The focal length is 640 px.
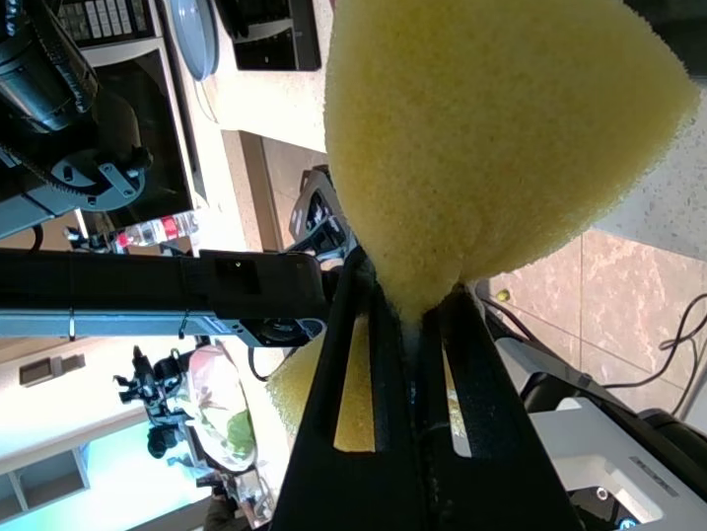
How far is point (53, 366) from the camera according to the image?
12.094 feet

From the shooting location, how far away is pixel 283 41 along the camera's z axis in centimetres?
87.3

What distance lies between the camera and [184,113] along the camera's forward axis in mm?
1555

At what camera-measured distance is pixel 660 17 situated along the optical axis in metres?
0.571

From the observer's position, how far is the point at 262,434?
67.06 inches

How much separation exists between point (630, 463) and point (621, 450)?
1.4cm

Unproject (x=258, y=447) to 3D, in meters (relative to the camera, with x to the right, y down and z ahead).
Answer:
(-0.268, 0.508, 1.758)

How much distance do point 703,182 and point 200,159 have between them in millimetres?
1365

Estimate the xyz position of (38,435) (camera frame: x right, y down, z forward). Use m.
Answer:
(-1.860, 1.001, 3.656)

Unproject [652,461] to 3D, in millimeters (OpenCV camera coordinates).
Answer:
(233, 153, 496)

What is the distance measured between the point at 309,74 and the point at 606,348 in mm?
1339

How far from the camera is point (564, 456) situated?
462 millimetres

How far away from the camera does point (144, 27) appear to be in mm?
1397

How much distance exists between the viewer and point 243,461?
6.102 feet

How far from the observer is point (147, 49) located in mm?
1426
